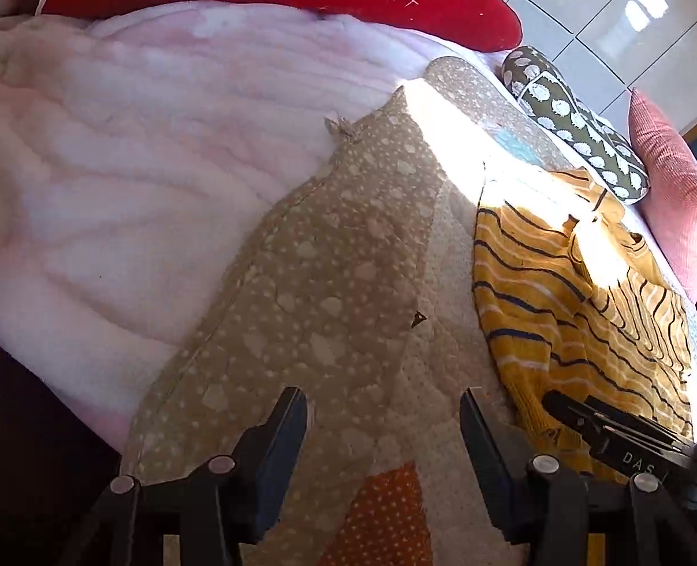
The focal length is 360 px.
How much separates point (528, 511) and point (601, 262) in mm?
426

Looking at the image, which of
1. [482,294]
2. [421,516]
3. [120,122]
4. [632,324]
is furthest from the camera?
[632,324]

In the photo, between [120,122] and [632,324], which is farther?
[632,324]

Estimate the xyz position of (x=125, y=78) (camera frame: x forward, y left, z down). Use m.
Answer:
(0.202, 0.177, -0.160)

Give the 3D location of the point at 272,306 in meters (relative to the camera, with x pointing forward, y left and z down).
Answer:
(0.171, 0.037, 0.011)

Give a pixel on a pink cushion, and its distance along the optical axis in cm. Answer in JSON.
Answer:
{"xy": [674, 190], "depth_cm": 46.2}

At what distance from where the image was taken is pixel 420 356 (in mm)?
187

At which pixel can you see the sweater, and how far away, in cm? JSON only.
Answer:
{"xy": [559, 289], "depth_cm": 26.4}

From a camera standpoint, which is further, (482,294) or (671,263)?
(671,263)

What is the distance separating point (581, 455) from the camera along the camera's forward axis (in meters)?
0.185

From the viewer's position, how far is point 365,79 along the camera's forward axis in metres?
0.354

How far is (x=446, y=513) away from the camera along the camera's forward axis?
14.7cm

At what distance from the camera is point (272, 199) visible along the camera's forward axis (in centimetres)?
20.6

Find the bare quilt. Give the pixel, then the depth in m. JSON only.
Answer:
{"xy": [327, 289], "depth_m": 0.191}

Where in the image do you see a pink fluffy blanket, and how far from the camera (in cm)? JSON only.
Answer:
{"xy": [96, 173], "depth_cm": 15.9}

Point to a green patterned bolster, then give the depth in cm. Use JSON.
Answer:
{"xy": [576, 126], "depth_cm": 52.9}

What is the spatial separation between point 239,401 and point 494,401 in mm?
154

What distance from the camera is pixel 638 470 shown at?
0.424 ft

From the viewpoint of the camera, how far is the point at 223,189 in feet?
0.647

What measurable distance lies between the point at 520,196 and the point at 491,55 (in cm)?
67.0

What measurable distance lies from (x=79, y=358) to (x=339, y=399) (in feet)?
0.398

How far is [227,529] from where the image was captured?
56 millimetres
